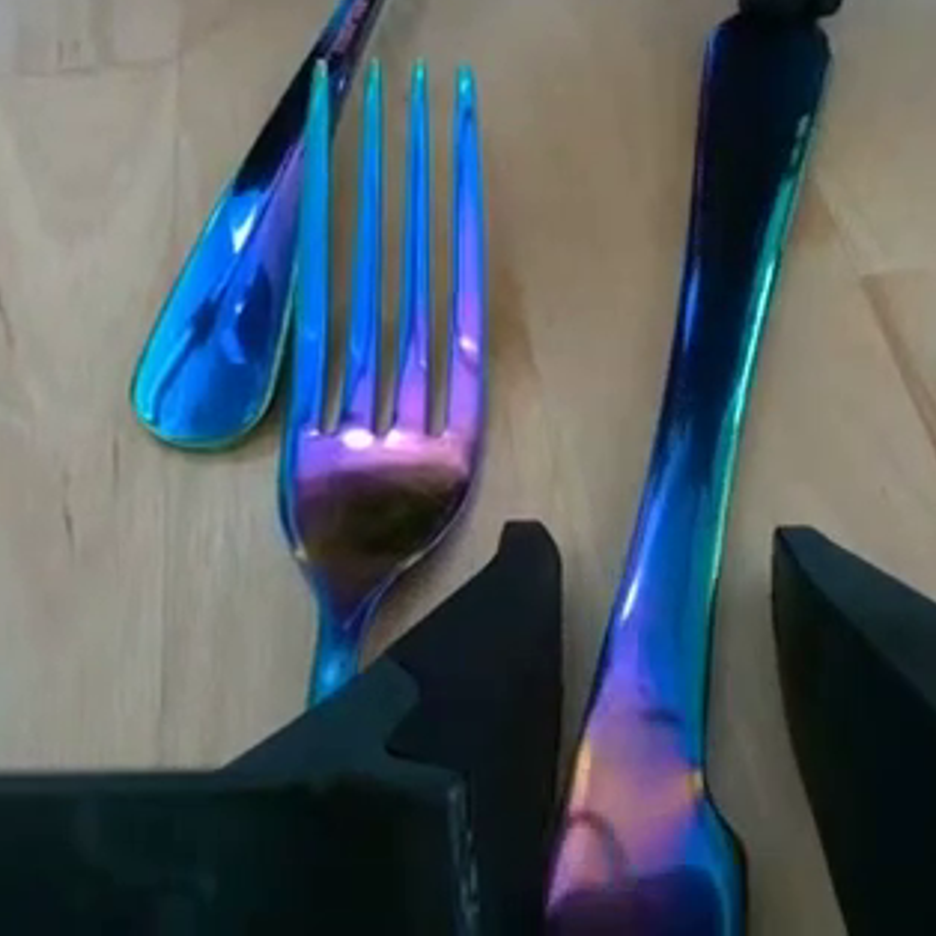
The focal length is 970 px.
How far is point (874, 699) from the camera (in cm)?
7.8
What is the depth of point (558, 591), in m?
0.093
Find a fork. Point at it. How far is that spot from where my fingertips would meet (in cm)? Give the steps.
Where the fingertips would meet: at (688, 577), depth ≈ 11.0 cm
Fork: at (374, 469), depth ≈ 11.9 cm
Ahead = object depth - fingertip depth = 11.9 - 11.0 = 0.9 cm
Right of the fingertips ≈ -3.8 cm
Down from the fingertips ≈ -1.2 cm
Straight-line distance = sqrt(ahead^2 + right^2 + down^2) = sqrt(0.9^2 + (-3.8)^2 + (-1.2)^2) = 4.1 cm
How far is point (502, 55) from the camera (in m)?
0.169
